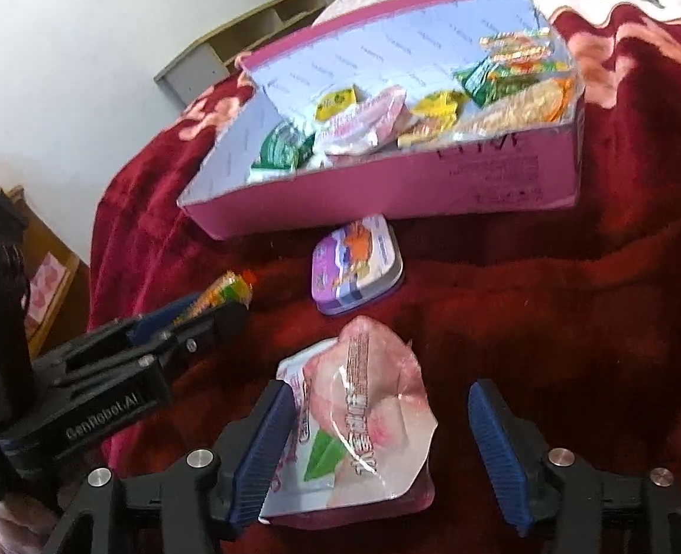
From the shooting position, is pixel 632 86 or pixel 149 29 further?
pixel 149 29

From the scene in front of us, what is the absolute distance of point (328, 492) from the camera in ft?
0.32

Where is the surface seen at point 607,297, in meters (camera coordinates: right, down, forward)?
(0.099, 0.007, 0.109)

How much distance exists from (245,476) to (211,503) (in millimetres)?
11

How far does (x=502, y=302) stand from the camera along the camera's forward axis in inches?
5.40

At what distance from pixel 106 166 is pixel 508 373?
1.66 meters

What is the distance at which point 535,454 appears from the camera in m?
0.07

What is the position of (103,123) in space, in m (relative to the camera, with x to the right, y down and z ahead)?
(-1.044, -0.664, 1.231)

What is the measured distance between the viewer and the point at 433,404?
0.13 m

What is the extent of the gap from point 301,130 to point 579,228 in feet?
0.75

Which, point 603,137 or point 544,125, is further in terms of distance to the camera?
point 603,137

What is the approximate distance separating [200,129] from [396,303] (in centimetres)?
41.8

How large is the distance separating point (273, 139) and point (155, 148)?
263 mm

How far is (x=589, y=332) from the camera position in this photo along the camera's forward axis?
0.350 ft

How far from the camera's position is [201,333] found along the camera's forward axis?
0.539ft

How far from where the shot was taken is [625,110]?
0.444 ft

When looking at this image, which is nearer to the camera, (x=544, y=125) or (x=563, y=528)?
(x=563, y=528)

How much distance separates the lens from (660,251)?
0.323 ft

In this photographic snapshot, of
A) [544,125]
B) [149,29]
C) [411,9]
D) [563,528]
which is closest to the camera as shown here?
[563,528]

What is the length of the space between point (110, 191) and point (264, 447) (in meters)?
0.49

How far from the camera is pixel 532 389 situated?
0.11m

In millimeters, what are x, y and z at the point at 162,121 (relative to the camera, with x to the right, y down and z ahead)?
(-860, -736, 1470)

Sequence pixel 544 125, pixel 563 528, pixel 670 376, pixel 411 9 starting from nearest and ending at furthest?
pixel 563 528, pixel 670 376, pixel 544 125, pixel 411 9
